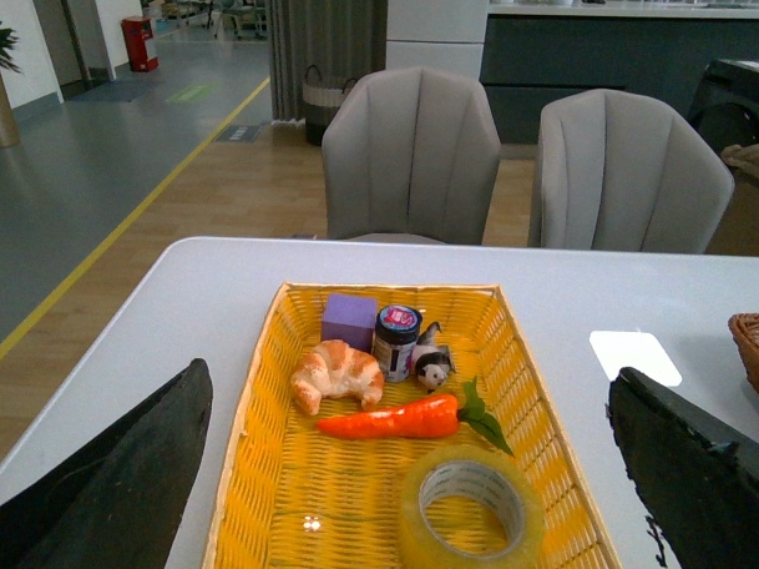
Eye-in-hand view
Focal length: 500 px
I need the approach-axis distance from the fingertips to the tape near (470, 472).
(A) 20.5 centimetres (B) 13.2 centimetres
A
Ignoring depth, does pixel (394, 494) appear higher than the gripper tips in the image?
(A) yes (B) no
B
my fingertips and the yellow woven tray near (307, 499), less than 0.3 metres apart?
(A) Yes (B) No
B
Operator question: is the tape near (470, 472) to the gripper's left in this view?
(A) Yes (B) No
B
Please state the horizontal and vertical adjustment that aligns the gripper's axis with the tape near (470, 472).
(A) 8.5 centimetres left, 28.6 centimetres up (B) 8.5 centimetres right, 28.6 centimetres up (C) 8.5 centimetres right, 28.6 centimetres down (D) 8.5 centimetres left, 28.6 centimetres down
C
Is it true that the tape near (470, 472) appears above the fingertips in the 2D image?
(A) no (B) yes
A
